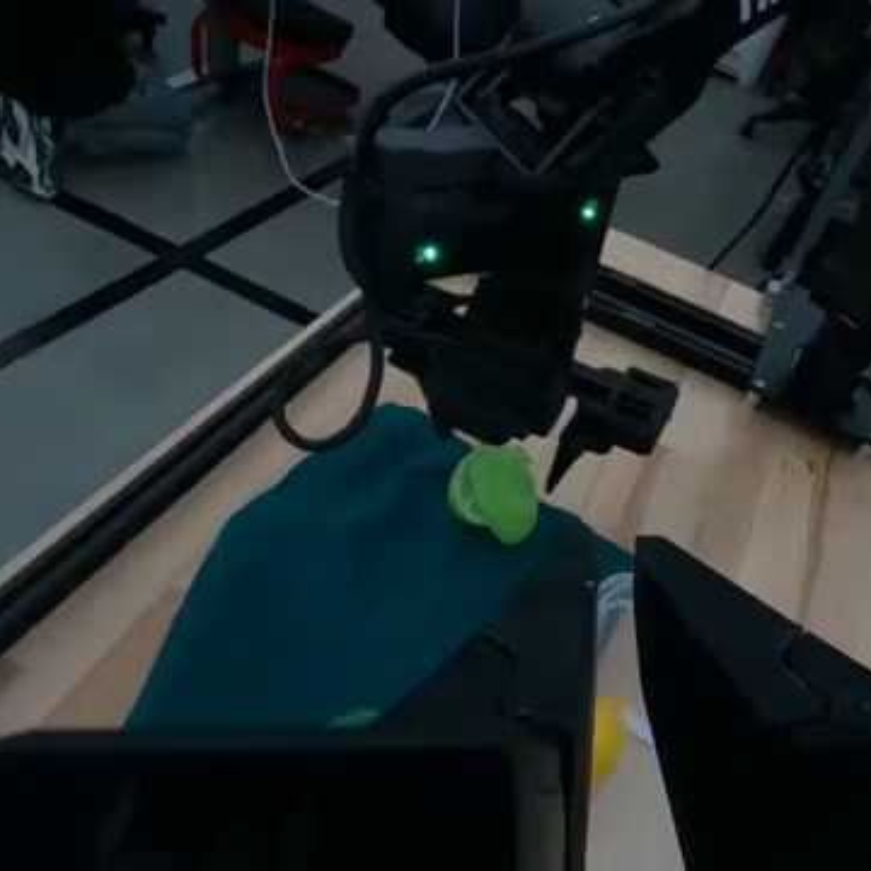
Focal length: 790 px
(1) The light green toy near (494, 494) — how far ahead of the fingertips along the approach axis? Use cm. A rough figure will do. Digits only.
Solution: 37
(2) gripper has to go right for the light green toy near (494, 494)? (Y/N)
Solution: N
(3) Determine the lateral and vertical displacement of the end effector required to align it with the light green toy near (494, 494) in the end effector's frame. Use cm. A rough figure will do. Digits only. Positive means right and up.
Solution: (-4, -15)
